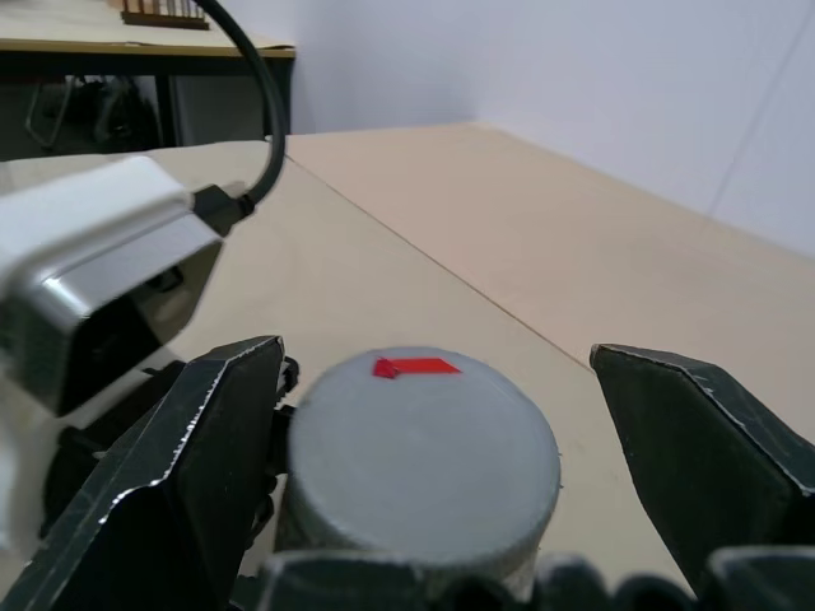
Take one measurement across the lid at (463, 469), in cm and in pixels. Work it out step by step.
Real size ~ 4.8 cm
Edges: (289, 436), (560, 488)
Size in the image = sqrt((560 - 289)**2 + (488 - 436)**2) = 276 px
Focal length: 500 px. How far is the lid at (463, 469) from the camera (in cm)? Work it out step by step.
Depth = focal length * real size / size in the image = 500 * 4.8 / 276 = 8.7 cm
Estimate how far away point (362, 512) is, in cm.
7.5
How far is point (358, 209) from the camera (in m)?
0.493
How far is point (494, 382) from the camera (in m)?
0.100
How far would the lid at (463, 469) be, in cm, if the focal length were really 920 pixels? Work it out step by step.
Depth = focal length * real size / size in the image = 920 * 4.8 / 276 = 16.0 cm
